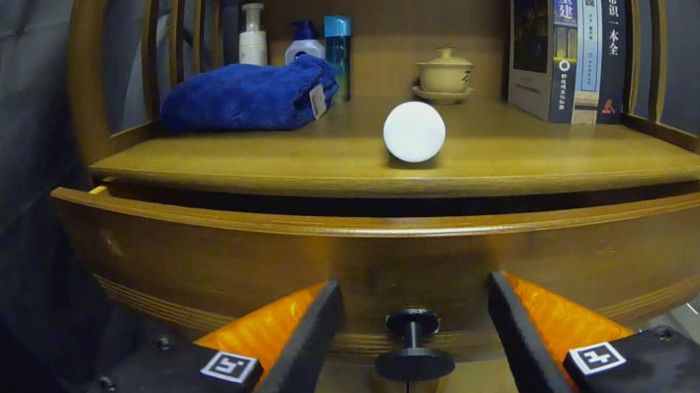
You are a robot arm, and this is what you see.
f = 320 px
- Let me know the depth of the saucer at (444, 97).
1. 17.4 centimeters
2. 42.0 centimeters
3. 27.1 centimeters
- 2
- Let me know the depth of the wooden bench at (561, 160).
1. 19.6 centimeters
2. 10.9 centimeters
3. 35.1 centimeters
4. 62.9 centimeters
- 1
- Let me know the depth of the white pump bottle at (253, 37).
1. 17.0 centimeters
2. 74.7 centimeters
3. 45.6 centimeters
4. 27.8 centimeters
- 3
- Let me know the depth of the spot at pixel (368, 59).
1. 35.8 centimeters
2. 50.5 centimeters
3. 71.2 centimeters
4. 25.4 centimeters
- 2
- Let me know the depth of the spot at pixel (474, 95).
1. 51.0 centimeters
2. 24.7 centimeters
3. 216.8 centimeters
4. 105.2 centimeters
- 1
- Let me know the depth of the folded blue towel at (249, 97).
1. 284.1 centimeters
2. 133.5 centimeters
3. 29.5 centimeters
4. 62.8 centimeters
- 3
